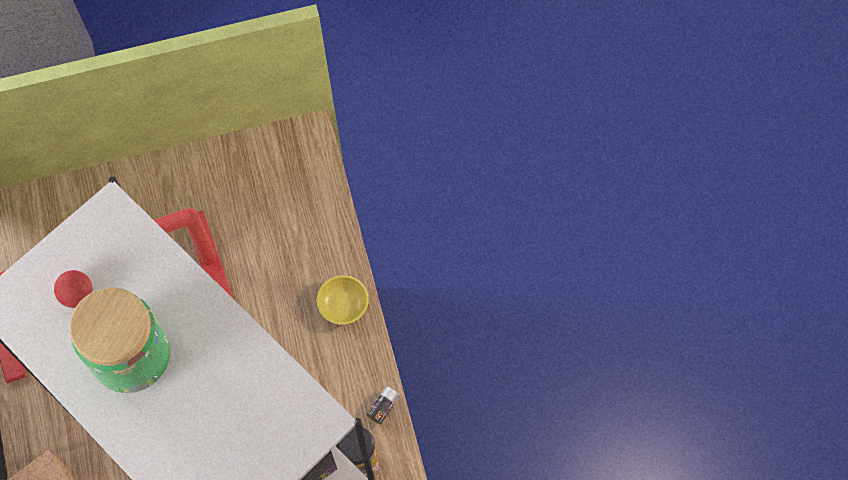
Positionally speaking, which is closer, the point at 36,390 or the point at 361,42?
the point at 36,390

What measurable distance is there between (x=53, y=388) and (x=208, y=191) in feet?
2.54

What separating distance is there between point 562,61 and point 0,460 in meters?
1.52

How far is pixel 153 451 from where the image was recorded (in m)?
1.44

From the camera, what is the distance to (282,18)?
1.99 meters

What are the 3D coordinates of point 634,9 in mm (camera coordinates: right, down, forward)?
(495, -542, 3327)

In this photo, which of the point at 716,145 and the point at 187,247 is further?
the point at 716,145

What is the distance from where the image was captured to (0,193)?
2208 millimetres

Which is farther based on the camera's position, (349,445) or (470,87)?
(470,87)

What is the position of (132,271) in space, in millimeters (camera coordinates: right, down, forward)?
(-311, 34, 1511)

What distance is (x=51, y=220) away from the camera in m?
2.19

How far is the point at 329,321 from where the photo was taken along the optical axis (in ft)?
6.89

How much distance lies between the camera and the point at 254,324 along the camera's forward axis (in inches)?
58.54

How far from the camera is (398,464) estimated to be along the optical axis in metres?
2.04

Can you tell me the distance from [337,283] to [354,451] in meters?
0.31

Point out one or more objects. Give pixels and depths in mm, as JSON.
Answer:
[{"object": "jar", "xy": [119, 340], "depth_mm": 1371}, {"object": "battery", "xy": [383, 405], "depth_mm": 2046}]

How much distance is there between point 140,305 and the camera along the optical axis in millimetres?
1384

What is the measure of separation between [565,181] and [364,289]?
1.14 m
